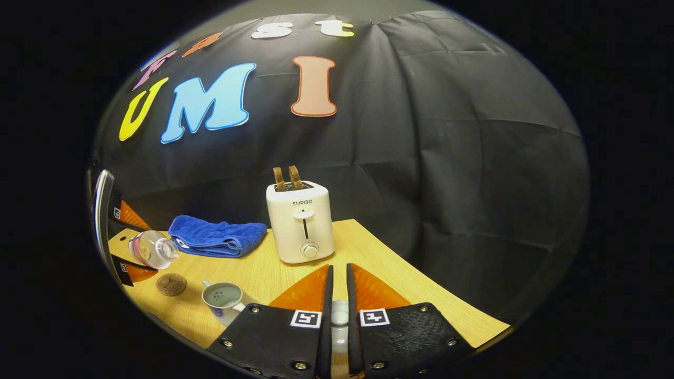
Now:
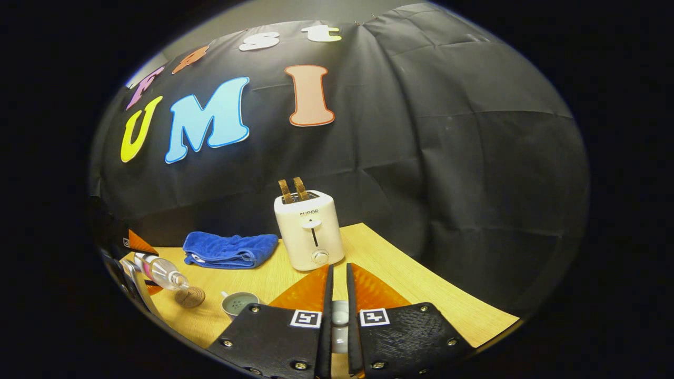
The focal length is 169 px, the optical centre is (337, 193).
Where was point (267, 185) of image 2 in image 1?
[261, 172]
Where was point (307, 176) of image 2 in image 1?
[302, 167]
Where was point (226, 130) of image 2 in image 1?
[225, 114]
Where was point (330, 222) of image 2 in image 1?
[323, 214]
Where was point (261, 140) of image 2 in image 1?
[260, 127]
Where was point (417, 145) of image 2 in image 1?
[417, 146]
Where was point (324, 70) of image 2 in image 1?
[332, 64]
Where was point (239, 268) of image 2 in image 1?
[224, 256]
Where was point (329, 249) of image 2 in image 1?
[320, 243]
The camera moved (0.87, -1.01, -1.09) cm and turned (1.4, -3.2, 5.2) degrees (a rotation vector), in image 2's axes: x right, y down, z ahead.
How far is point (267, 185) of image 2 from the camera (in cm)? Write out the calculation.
Same point in image 1: (261, 172)
Lens distortion: small
Without the rotation = (261, 172) rotated by (-1.4, 3.2, -5.2) degrees = (271, 183)
Disparity in x = 271 − 267 = 4 px, too small to triangulate
Depth by eye ≈ 50.9 cm
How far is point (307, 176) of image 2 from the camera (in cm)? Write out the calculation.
Same point in image 1: (302, 167)
Lens distortion: small
Without the rotation = (302, 167) rotated by (-1.4, 3.2, -5.2) degrees = (310, 174)
Disparity in x = 310 − 307 = 3 px, too small to triangulate
Depth by eye ≈ 55.7 cm
